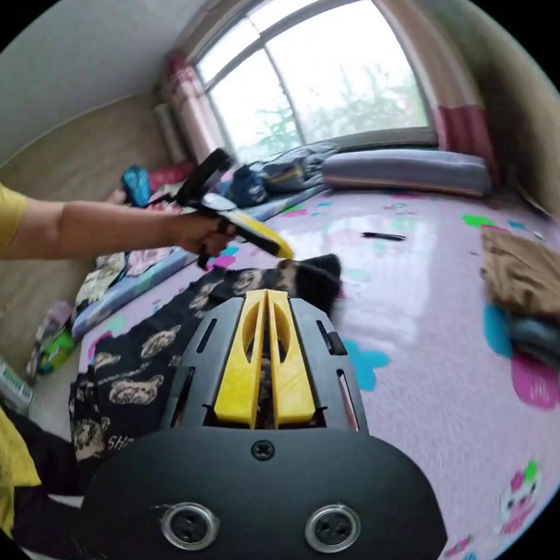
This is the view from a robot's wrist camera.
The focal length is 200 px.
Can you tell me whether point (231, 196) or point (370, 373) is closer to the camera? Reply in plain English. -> Point (370, 373) is in front.
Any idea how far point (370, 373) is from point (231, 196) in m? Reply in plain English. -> Just about 1.39 m.
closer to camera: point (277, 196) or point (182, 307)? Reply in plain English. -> point (182, 307)
